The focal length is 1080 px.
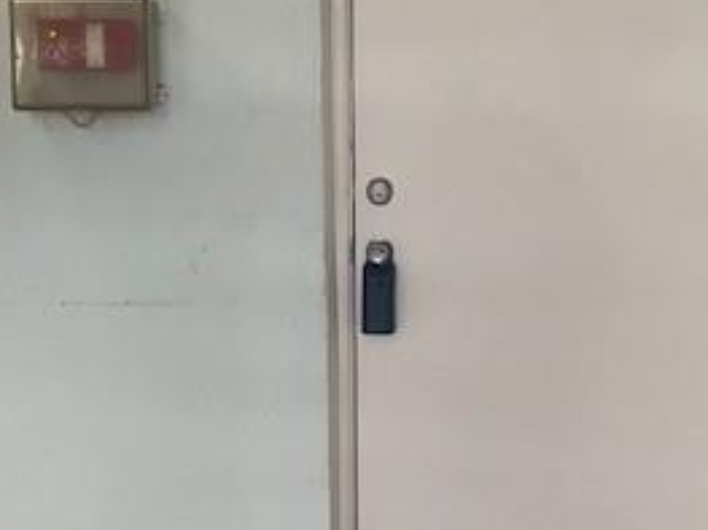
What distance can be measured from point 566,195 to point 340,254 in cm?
49

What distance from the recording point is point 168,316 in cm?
229

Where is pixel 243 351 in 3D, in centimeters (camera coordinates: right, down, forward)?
(-22, 17, 228)

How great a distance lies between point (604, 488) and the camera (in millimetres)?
2330

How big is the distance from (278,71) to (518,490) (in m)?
1.03

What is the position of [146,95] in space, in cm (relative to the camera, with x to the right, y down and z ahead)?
(-40, -33, 215)

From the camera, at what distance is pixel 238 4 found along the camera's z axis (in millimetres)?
2167

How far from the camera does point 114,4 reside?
2115 mm

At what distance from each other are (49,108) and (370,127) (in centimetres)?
63

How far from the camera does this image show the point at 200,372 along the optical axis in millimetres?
2297

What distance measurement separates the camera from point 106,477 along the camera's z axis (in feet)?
7.73

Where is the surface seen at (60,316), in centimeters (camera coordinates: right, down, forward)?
(-59, 10, 231)

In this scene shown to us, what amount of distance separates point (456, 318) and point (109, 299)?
28.2 inches

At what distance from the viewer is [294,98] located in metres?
2.18

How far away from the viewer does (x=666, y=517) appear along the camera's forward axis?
91.6 inches

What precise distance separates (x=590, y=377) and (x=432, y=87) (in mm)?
704

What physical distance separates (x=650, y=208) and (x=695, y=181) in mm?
111

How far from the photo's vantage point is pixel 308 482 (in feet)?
7.57
